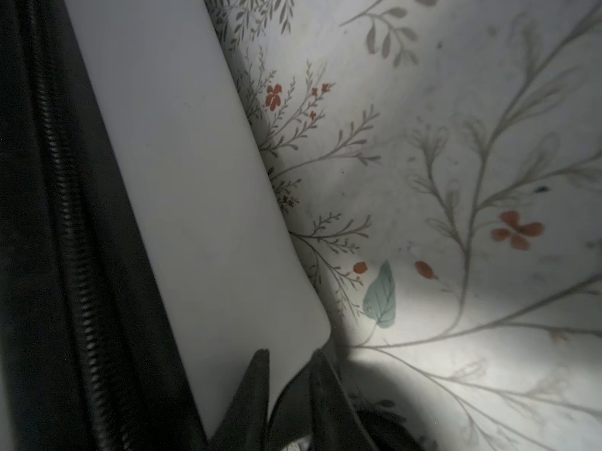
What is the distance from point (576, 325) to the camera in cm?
7.9

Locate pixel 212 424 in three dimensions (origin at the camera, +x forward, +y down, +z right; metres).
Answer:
(0.080, 0.059, -0.028)

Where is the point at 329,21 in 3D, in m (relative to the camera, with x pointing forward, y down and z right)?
(0.112, -0.085, 0.012)

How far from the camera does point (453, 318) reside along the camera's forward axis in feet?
0.340

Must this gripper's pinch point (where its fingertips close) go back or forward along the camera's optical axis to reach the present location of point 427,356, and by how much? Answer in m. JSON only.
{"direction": "forward", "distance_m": 0.019}

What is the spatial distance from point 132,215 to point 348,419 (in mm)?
87

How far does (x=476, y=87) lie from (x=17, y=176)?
13.7 centimetres

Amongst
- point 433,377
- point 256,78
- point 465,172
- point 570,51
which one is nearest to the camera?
point 570,51

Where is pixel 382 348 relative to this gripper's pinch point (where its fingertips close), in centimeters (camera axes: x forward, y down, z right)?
(3.6, 1.0, 4.6)

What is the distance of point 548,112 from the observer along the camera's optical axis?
73mm

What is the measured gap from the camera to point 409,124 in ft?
0.324

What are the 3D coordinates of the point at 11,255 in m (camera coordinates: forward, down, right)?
(0.060, 0.007, -0.073)

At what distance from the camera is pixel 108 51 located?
0.095 meters

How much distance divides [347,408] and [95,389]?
0.214ft

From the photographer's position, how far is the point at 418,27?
8.9cm

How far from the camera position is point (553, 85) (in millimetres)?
71

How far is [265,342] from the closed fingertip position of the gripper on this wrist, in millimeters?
13

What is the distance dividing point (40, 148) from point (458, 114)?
0.132m

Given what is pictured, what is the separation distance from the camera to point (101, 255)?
75 millimetres

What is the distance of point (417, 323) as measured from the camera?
11.5 cm

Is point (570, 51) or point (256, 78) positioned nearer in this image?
point (570, 51)

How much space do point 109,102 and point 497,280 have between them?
0.496 feet

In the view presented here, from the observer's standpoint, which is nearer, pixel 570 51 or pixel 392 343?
pixel 570 51

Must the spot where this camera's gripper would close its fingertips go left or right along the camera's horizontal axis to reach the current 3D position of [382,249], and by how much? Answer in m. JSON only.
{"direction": "right", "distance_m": 0.043}

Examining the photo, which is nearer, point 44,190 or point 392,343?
point 44,190

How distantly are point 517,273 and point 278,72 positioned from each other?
5.40 inches

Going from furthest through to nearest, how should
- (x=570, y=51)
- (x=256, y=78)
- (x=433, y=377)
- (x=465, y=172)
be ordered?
(x=256, y=78), (x=433, y=377), (x=465, y=172), (x=570, y=51)
